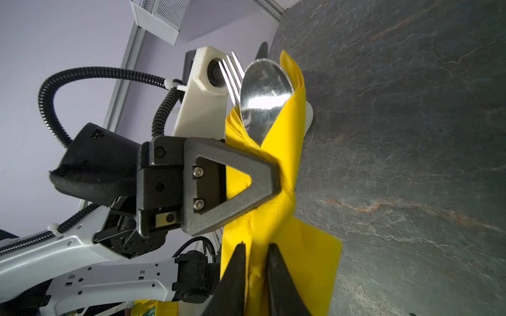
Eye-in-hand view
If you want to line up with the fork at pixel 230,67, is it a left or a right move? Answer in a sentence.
From the hand's current position, the fork at pixel 230,67 is to the left.
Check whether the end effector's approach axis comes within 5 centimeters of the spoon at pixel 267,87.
no
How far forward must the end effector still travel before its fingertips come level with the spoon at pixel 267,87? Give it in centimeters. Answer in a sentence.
Looking down the gripper's axis, the fingertips are behind the spoon at pixel 267,87 by 3.7 centimeters.
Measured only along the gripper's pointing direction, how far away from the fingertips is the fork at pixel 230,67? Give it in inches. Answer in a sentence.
Along the tool axis, the fork at pixel 230,67 sits beyond the tool tip by 4.1 inches.
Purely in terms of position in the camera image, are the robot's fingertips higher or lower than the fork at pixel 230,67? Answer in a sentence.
The robot's fingertips are lower in the camera image.
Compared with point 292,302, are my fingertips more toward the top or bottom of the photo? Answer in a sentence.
The fingertips are nearer the top of the photo than point 292,302.
